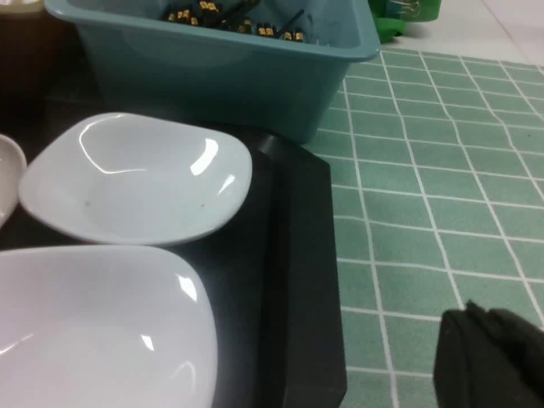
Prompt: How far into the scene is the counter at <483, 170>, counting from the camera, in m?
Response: 0.437 meters.

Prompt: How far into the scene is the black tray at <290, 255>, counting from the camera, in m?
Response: 0.286 meters.

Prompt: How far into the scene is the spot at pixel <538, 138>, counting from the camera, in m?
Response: 0.494 meters.

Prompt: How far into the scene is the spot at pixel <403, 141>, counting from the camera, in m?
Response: 0.461 meters.

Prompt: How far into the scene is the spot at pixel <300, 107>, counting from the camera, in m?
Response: 0.403 meters.

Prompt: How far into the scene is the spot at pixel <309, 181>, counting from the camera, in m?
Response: 0.343 meters.

